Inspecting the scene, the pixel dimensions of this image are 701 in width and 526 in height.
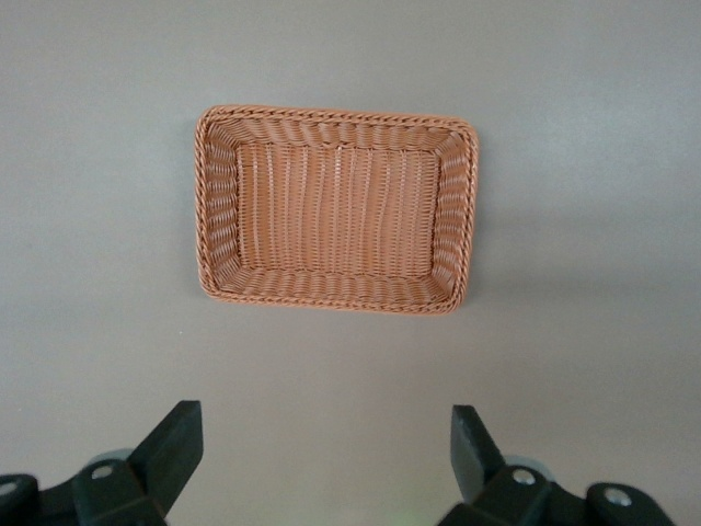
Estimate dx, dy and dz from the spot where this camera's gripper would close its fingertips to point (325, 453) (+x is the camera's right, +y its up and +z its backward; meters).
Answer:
(-0.033, -0.226, -0.493)

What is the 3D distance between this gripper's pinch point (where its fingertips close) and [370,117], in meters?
0.417

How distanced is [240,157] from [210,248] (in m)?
0.130

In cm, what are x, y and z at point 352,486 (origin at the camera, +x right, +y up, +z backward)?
(-0.3, -34.5, -66.7)

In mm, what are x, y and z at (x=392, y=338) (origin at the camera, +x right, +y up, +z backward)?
(56, -103, -620)

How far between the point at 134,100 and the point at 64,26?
0.404ft

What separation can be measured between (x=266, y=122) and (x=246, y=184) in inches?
3.82

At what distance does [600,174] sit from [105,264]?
705 millimetres

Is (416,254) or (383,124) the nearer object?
(383,124)

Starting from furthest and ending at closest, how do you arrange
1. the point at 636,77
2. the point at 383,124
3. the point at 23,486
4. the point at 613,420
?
the point at 613,420 > the point at 636,77 > the point at 383,124 > the point at 23,486

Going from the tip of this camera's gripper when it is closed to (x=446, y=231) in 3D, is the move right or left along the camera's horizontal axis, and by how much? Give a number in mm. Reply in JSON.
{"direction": "right", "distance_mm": 133}

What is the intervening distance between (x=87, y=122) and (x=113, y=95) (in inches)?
2.06

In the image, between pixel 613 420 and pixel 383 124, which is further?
pixel 613 420

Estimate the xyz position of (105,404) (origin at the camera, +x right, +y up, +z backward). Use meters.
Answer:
(-0.384, -0.212, -0.651)

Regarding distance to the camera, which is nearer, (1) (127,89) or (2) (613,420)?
(1) (127,89)

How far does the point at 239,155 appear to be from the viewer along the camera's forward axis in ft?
1.879

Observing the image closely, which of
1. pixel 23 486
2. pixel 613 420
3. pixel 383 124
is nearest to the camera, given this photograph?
pixel 23 486

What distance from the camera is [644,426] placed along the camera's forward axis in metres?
0.637

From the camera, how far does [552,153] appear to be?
56.7cm

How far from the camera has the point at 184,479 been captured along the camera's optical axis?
136 millimetres

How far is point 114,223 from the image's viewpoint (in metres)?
0.598

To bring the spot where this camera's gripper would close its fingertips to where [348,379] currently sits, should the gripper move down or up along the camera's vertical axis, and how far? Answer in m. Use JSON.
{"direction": "down", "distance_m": 0.105}

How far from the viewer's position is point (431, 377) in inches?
24.81

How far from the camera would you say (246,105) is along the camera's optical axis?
1.663ft

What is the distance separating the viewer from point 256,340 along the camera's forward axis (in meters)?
0.625

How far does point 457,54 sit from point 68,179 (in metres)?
0.555

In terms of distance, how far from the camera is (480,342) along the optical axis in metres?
0.618
